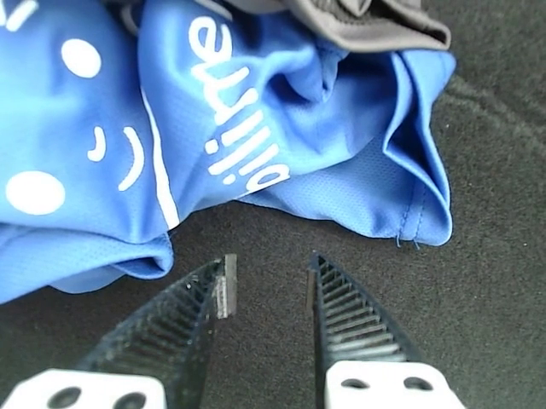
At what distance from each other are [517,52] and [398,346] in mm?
121

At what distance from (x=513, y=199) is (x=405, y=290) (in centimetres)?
6.0

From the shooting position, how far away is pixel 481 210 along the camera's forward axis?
0.166 m

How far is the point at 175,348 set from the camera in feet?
0.283

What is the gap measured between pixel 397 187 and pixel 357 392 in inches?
4.04

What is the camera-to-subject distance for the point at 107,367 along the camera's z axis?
0.079 meters

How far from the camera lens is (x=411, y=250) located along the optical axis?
0.175 metres

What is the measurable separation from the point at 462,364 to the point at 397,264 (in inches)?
2.84

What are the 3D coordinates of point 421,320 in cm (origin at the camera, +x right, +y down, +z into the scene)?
(7.7, 5.9, 19.0)

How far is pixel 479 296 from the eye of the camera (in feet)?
0.603

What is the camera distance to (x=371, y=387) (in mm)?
73

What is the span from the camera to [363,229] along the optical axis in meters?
0.167

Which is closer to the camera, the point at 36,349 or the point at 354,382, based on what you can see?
the point at 354,382

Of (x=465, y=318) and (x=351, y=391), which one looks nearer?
(x=351, y=391)

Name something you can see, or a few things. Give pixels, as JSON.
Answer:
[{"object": "blue shirt", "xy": [281, 163]}]

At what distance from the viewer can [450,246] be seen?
174mm

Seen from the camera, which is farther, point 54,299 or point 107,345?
point 54,299

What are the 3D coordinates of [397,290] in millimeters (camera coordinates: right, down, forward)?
(63, 43, 183)
